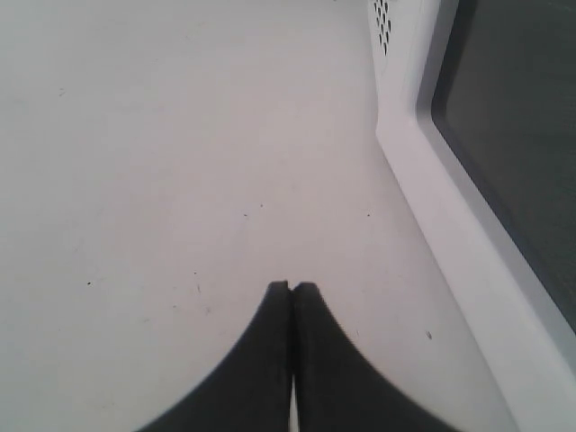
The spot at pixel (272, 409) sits 64 mm from the camera.
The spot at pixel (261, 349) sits 83 mm from the camera.
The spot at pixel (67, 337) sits 242 mm from the camera.
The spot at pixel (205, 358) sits 235 mm from the camera.
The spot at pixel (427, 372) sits 237 mm from the camera.
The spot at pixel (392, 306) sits 268 mm from the camera.
